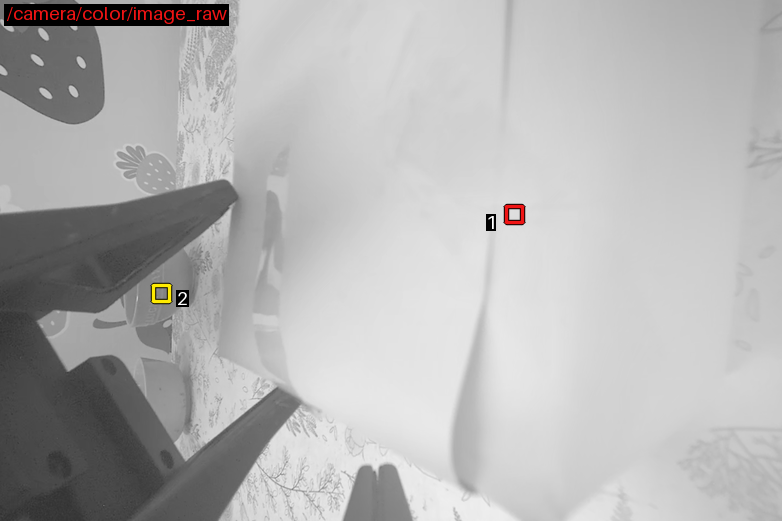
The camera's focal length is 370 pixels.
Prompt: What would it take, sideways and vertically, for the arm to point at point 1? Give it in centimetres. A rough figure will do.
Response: right 2 cm and up 7 cm

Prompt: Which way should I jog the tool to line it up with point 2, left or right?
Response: left

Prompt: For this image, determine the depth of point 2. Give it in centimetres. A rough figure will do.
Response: about 43 cm

